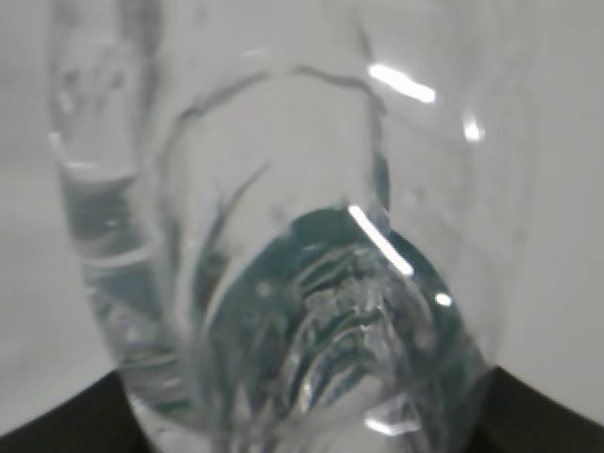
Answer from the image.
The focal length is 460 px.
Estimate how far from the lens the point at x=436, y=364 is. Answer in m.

Around 0.082m

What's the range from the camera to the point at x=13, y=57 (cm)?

Around 25.2cm

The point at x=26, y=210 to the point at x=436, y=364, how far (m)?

Around 0.255m

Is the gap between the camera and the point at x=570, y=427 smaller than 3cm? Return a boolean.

False

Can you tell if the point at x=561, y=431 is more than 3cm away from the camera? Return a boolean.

True

